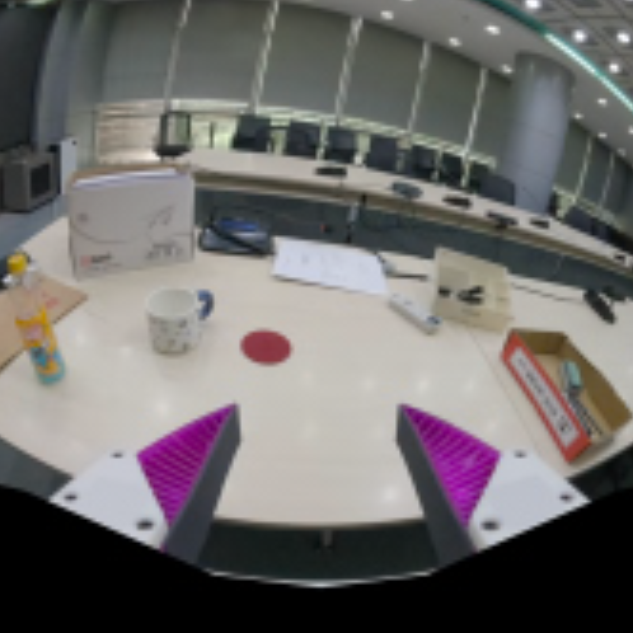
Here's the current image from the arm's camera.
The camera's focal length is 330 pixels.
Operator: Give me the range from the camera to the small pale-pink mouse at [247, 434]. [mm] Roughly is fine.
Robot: no small pale-pink mouse in this image
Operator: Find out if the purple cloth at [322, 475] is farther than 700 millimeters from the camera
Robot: not found
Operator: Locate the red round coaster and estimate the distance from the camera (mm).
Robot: [268, 345], 599 millimeters
